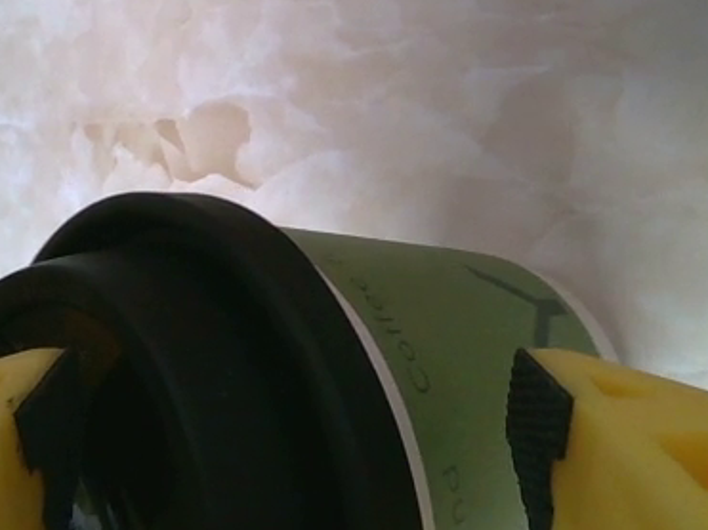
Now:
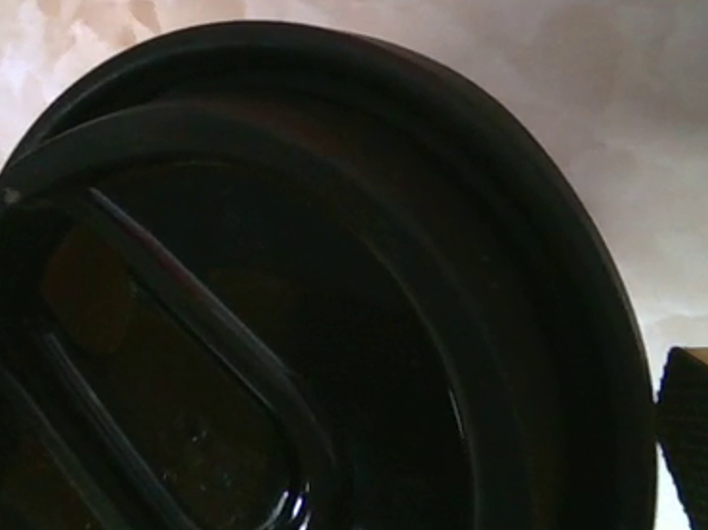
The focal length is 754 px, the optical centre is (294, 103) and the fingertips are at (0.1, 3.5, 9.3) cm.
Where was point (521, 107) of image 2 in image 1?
[493, 184]
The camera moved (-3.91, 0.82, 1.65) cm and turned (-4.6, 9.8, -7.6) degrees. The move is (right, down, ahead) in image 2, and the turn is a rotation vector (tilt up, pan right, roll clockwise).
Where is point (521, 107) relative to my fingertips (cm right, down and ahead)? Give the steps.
In image 1: (493, 184)
Lens distortion: small
Corrected for the turn = (493, 184) rotated by (4.6, -9.8, 7.6) degrees = (351, 138)
Parallax in x = 351 - 521 = -170 px
Pixels from centre = 351 - 294 = 57 px
Depth = (focal length * move right - pixels from centre * move ahead) / parallax = (754 * (-3.91) - 57 * 1.65) / (-170) = (-2948.14 - 94.05) / (-170) = -3042.19 / (-170) = 17.9 cm
Right of the camera = (x - centre x) * depth / focal length = (521 - 294) * 17.9 / 754 = 5.4 cm
Down from the camera = (y - centre y) * depth / focal length = (107 - 103) * 17.9 / 754 = 0.1 cm
Offset = (right, down, depth) - fingertips = (5.4, 0.1, 17.9) - (0.1, 3.5, 9.3) = (5.3, -3.4, 8.6) cm
If I closed now, would that point be between the fingertips? no
